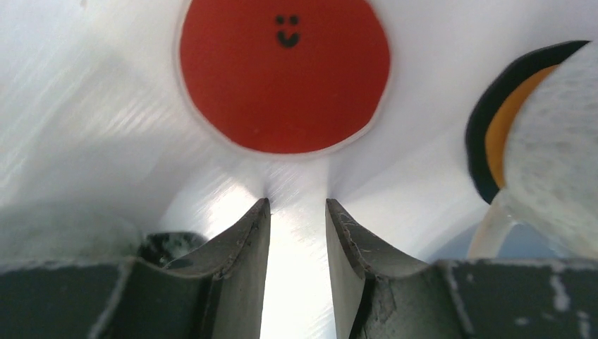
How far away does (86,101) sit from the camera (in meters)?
0.13

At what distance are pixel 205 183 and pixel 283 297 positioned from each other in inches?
3.31

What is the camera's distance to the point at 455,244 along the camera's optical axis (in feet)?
0.55

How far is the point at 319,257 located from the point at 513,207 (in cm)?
9.4

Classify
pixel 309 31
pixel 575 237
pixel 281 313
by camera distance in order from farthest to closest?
pixel 281 313, pixel 309 31, pixel 575 237

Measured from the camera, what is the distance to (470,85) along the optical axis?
0.13 meters

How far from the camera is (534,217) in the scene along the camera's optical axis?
0.11m

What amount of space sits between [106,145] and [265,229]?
82 millimetres

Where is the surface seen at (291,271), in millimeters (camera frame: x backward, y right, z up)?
(-170, -5, -57)

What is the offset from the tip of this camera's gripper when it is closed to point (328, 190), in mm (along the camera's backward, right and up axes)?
(0, 15, 8)

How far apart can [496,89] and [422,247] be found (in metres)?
0.09

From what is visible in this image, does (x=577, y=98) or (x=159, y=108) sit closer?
(x=577, y=98)

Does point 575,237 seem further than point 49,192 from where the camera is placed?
No

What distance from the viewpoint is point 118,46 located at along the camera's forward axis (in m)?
0.12

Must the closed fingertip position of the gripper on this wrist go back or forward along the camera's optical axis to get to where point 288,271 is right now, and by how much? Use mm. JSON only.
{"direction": "forward", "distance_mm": 21}

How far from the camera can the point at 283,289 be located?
17.6 centimetres

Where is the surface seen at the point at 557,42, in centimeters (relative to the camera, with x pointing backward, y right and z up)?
(-12.4, 10.6, 5.3)

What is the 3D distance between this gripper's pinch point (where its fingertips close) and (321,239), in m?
0.03

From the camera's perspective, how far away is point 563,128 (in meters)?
0.09

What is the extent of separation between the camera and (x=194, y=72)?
0.12 meters

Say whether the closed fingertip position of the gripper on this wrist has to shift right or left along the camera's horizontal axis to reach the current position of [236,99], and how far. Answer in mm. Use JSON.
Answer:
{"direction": "left", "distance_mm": 25}

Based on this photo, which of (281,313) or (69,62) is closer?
(69,62)

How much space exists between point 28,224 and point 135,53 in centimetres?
10.3

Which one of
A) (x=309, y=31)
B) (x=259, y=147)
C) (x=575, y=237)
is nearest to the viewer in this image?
(x=575, y=237)

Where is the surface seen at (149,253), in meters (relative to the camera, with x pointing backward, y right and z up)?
(-0.154, -0.077, -0.042)

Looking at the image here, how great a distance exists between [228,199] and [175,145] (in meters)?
0.04

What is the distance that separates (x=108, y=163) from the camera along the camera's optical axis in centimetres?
13.8
